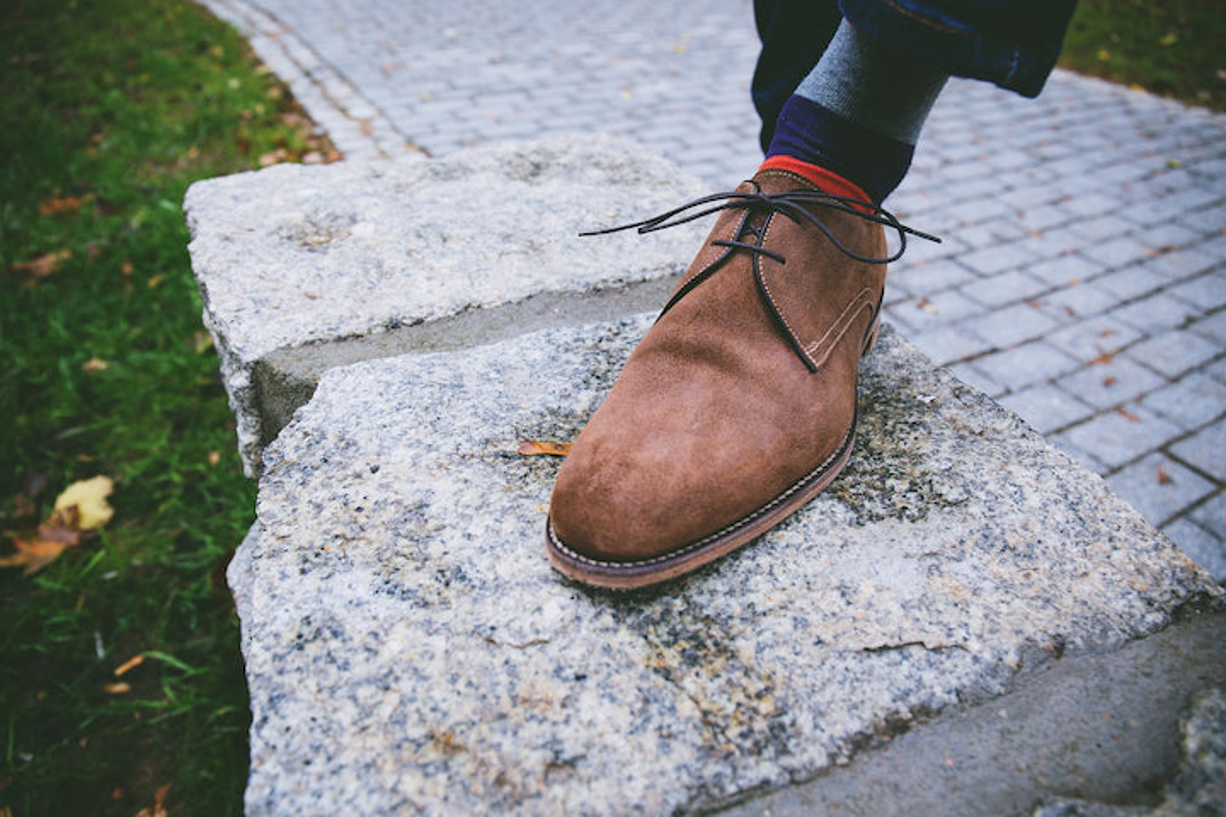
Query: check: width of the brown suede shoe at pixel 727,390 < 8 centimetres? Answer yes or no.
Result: No.
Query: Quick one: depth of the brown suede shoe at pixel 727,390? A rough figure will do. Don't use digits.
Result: Forty-seven centimetres.
